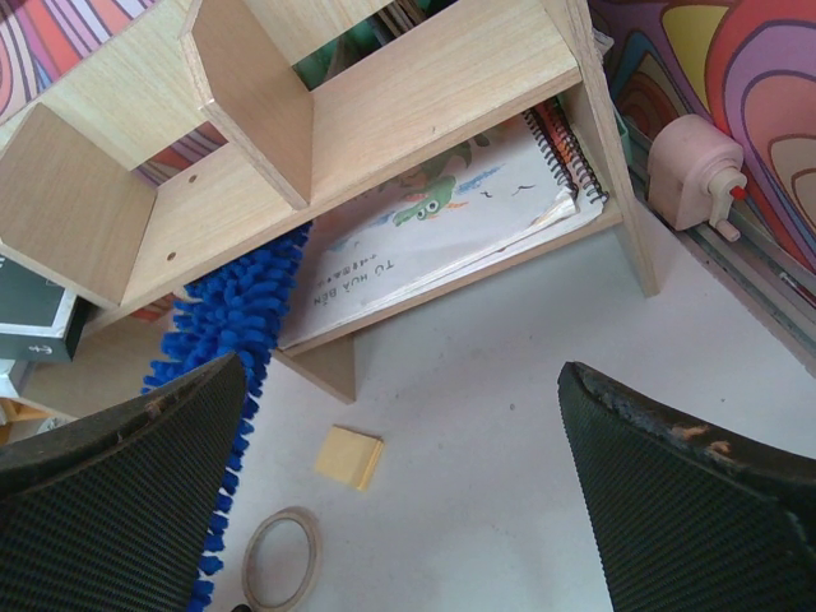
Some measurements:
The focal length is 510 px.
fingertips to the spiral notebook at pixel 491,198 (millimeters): 289
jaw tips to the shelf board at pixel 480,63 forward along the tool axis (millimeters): 244
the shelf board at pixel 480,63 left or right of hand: right
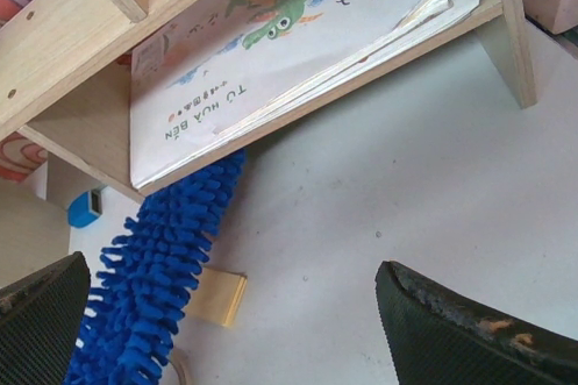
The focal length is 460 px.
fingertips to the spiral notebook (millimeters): 276
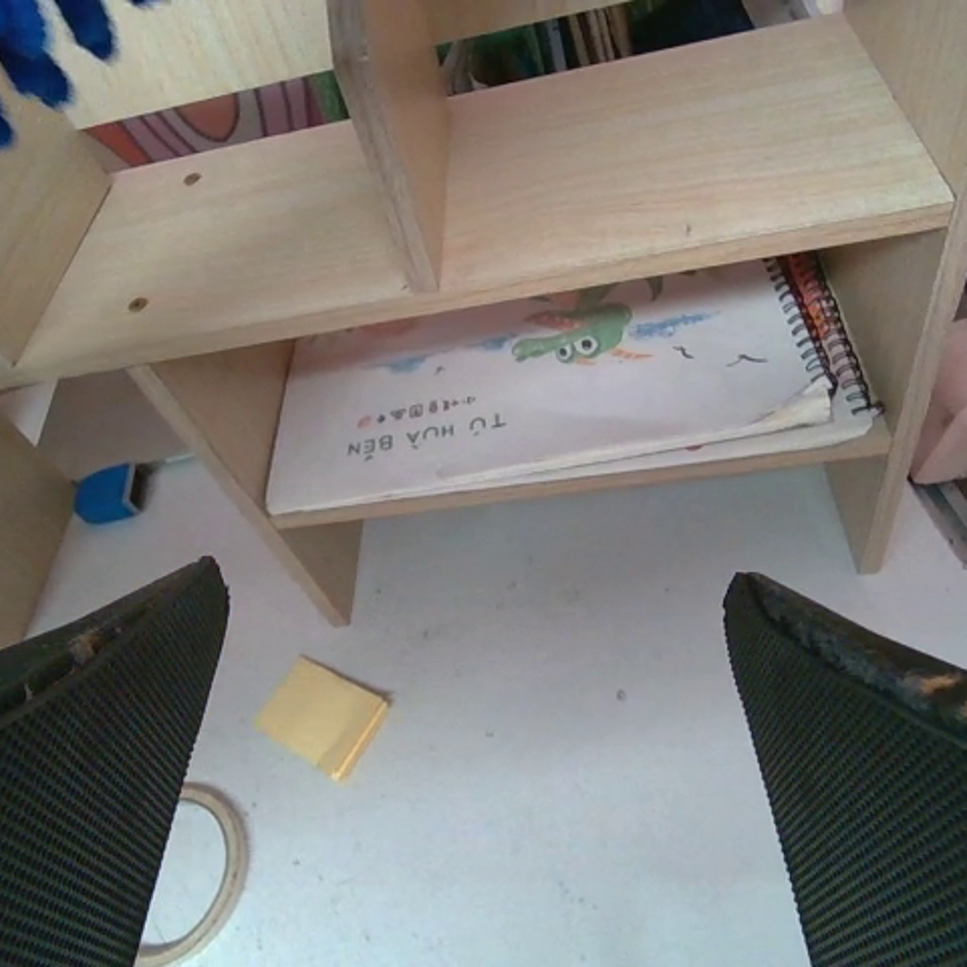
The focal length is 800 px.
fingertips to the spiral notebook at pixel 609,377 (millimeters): 272
